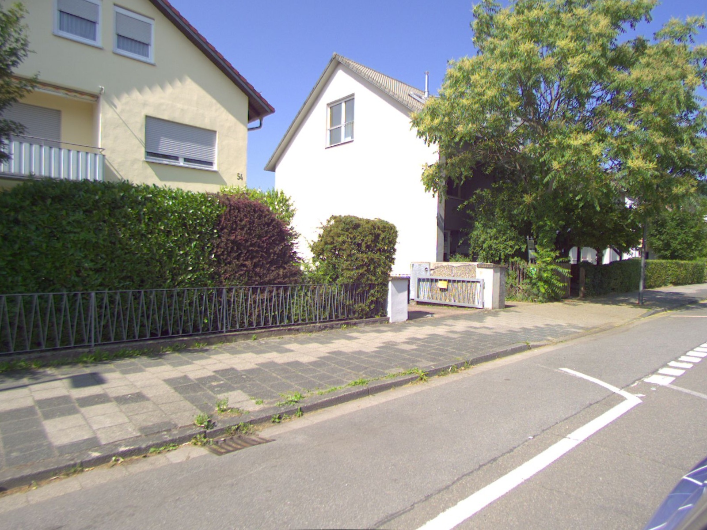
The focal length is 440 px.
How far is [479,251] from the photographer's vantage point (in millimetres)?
16872

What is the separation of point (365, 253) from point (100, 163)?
8.18 meters

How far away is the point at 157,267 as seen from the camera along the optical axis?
666 cm

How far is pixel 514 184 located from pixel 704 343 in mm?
13213

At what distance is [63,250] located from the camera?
5.90 m

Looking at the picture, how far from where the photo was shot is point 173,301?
685 centimetres

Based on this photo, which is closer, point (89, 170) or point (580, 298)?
point (89, 170)

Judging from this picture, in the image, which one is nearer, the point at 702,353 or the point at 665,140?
the point at 702,353

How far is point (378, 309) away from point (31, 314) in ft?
20.4

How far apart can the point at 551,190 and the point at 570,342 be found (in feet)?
26.5

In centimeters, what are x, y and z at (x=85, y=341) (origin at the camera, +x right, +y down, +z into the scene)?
(-371, 102, 600)

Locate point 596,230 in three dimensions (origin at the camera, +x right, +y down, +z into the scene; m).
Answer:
(9.09, -1.25, 16.60)

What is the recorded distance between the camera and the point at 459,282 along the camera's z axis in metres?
13.2

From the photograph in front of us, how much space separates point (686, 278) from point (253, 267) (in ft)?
98.5

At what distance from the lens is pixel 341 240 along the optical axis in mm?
9039

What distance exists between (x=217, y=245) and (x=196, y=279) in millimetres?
682

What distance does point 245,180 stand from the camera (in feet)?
51.0

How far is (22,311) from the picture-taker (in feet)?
18.6

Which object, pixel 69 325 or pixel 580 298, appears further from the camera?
pixel 580 298

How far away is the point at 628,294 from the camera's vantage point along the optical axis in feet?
60.4

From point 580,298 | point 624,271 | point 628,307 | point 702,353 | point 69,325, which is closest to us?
point 69,325

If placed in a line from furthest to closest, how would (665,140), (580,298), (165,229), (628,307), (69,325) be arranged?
1. (580,298)
2. (628,307)
3. (665,140)
4. (165,229)
5. (69,325)

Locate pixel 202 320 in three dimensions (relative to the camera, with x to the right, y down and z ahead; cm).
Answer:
(-249, 88, 714)
